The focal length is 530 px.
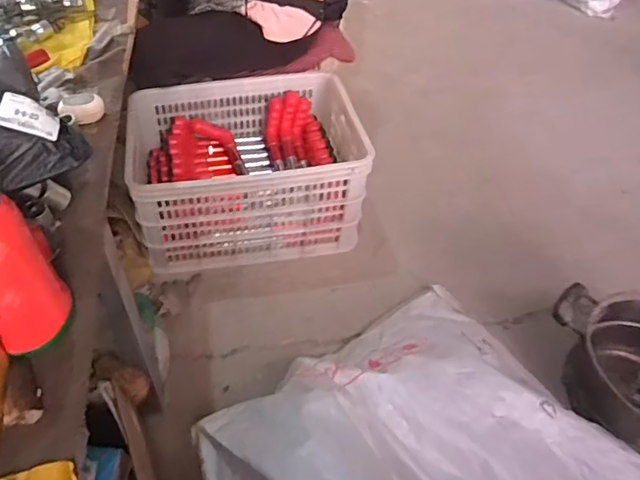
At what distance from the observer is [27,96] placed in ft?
1.553

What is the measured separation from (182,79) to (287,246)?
501mm

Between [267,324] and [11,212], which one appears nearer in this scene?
[11,212]

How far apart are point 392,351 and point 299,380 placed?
0.245 metres

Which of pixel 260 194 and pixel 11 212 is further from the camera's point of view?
pixel 260 194

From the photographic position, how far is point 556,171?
1541 mm

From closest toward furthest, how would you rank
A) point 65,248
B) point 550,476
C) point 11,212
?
point 11,212
point 65,248
point 550,476

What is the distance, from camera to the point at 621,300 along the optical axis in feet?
3.948

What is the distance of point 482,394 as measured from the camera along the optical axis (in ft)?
3.335

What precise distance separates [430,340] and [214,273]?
46.3cm

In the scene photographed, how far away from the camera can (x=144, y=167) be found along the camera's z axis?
1.283 m

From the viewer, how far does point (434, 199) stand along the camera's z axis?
61.83 inches

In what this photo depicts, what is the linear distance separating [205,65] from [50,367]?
3.267 ft

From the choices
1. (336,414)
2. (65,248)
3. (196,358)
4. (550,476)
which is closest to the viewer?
(65,248)

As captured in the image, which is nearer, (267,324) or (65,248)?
(65,248)

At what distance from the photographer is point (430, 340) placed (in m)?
1.127

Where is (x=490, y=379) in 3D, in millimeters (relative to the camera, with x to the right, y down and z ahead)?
(279, 230, 1038)

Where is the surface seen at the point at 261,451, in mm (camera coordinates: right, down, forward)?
(-92, 297, 814)

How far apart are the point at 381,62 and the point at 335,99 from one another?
2.305 feet

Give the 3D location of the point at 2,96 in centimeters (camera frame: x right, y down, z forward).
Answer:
(-30.6, -13.6, 45.6)

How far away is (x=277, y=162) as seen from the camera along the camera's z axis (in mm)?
1321

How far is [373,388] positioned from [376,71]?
1240mm

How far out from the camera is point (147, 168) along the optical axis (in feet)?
4.287
